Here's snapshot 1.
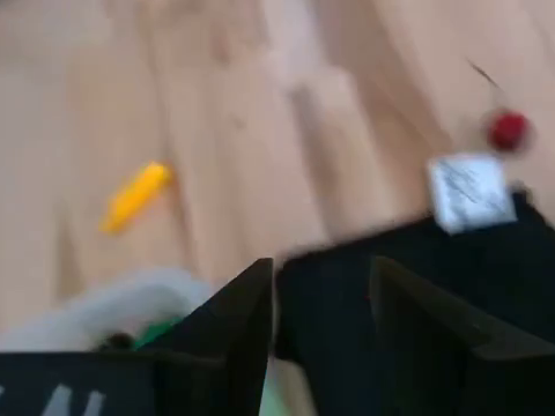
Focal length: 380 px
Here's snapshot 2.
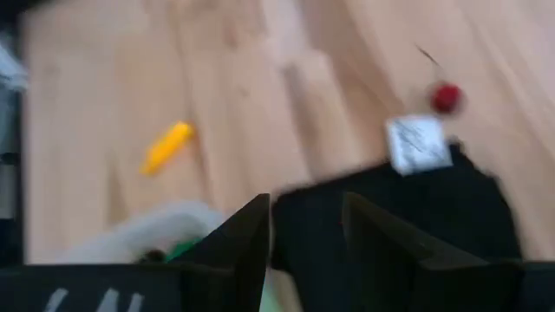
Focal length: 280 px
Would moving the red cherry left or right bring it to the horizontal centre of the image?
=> left
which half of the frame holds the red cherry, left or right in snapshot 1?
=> right
